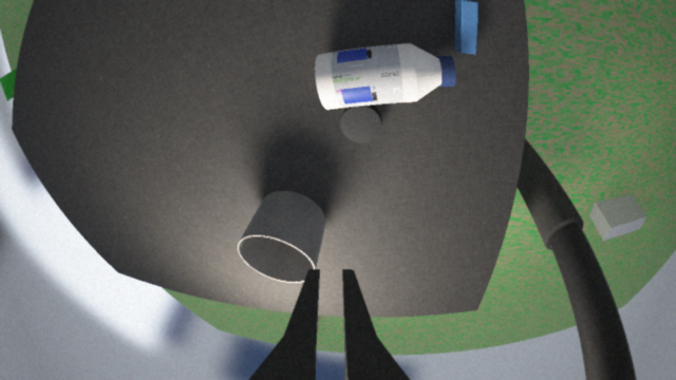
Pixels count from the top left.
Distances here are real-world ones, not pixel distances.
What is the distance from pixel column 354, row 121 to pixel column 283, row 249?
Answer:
Around 263 mm.
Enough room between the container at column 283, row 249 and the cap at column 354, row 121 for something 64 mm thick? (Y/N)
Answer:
Y.
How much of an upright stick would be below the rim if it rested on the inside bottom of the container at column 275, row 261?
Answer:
Around 89 mm.
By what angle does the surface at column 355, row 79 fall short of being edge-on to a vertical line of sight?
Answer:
Around 80 deg.
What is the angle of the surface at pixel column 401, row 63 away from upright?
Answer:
Around 60 deg.
